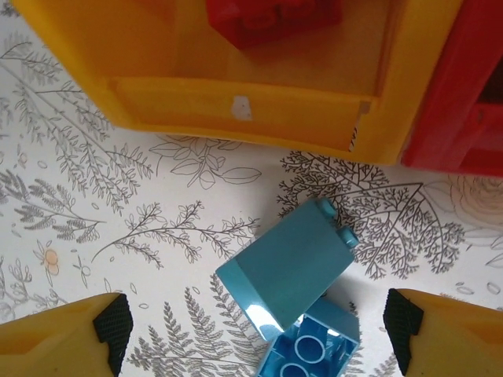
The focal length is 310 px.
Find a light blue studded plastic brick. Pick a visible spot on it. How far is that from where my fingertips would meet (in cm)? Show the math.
Where the fingertips would meet: pixel (257, 305), depth ~ 9.3 cm
Light blue studded plastic brick: pixel (277, 278), depth ~ 11.1 cm
Ahead = object depth - fingertip depth = 11.1 - 9.3 = 1.8 cm
Right of the fingertips ~ 0.7 cm
Down from the fingertips ~ -0.3 cm
Total distance = sqrt(ahead**2 + right**2 + down**2) = sqrt(1.8**2 + 0.7**2 + (-0.3)**2) = 2.0 cm
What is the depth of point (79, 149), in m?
0.183
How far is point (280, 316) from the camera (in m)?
0.106
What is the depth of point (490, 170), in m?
0.094
